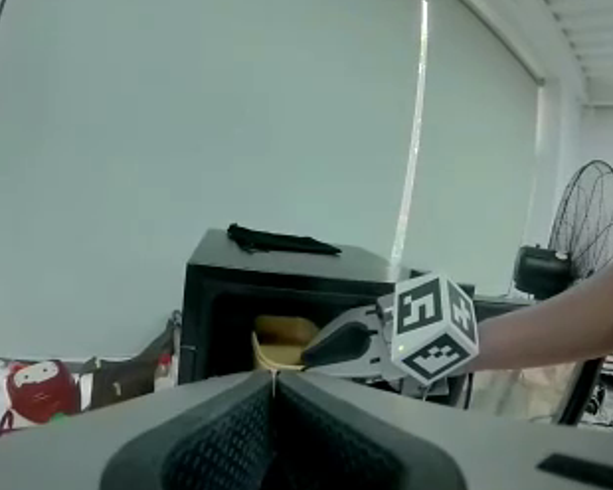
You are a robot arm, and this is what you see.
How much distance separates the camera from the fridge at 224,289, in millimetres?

352 mm.

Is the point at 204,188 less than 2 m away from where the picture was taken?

Yep.

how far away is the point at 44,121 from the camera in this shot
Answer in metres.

0.648 m.

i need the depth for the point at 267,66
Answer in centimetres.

97.3 cm.

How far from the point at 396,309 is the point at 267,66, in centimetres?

100.3 cm.

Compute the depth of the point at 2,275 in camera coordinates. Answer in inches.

26.3 in.

